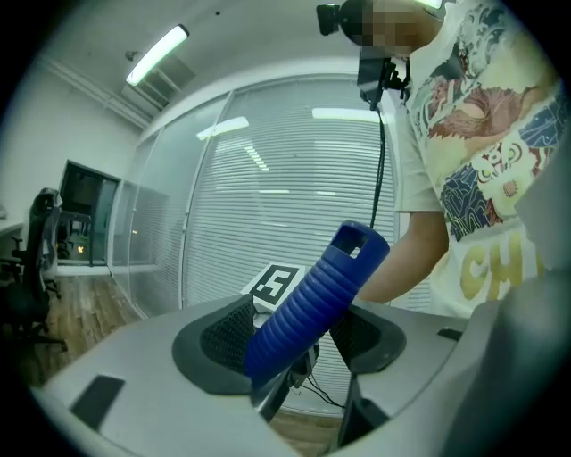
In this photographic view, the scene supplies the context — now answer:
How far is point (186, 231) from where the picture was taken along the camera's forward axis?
33.76 inches

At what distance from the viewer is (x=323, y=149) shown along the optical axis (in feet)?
2.345

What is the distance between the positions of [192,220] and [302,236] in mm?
813

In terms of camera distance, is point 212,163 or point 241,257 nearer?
point 241,257

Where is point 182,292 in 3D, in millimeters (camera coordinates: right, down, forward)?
(-809, 491, 806)

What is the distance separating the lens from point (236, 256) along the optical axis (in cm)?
75.1

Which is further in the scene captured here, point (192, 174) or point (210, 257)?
point (192, 174)

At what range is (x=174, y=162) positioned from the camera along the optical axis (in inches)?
41.00

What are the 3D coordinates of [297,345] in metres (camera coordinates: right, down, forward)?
(0.005, 0.070, 0.064)

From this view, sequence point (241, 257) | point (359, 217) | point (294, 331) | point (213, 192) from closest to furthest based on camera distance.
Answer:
point (294, 331)
point (359, 217)
point (241, 257)
point (213, 192)

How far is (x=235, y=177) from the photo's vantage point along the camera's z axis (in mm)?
827

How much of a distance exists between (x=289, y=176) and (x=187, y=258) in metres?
0.917

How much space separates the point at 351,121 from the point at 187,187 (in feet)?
4.250

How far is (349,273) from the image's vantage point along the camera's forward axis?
0.065 metres

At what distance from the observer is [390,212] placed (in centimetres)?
59.3

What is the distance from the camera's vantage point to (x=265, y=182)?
769mm

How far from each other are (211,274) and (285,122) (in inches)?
45.01

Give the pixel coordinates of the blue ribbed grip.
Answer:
[312, 300]
